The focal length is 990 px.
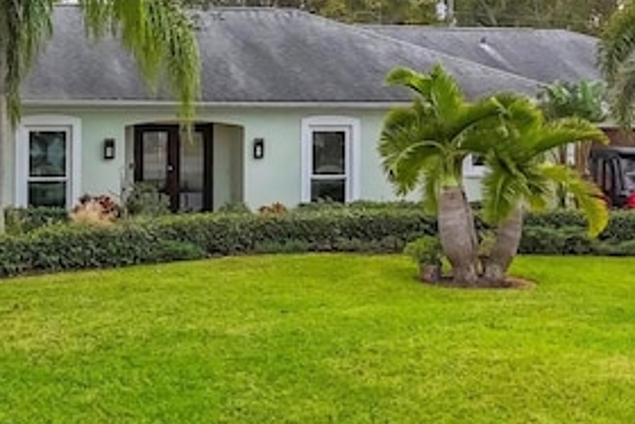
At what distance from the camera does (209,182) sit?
800 inches

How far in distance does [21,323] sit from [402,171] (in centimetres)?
517

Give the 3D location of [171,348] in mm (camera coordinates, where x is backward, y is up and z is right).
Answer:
(-9056, -1223, -1333)

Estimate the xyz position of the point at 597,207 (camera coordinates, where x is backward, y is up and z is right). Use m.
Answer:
(-12.99, 0.09, 3.53)

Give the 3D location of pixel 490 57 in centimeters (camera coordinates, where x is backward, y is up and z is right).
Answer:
(-2425, 377, 420)

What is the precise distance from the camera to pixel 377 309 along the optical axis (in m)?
11.1

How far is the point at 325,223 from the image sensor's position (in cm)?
1605

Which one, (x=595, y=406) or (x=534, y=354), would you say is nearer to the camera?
(x=595, y=406)

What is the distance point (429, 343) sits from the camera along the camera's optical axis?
949cm

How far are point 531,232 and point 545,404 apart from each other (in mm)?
8672

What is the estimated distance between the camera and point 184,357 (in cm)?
872

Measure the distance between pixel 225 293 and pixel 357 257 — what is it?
388 centimetres

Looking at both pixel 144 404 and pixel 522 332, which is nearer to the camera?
pixel 144 404

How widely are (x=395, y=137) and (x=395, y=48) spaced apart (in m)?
9.02

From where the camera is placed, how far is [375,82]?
19665 millimetres

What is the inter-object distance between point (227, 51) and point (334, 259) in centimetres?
671

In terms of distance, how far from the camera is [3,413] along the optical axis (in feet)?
23.3

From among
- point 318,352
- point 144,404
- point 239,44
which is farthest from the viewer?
point 239,44

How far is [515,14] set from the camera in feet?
142

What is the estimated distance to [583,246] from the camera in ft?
53.1

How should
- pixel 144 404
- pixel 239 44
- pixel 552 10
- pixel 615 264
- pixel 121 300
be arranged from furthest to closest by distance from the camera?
pixel 552 10 → pixel 239 44 → pixel 615 264 → pixel 121 300 → pixel 144 404

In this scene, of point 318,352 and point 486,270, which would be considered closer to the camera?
point 318,352

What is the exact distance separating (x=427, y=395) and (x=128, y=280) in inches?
238
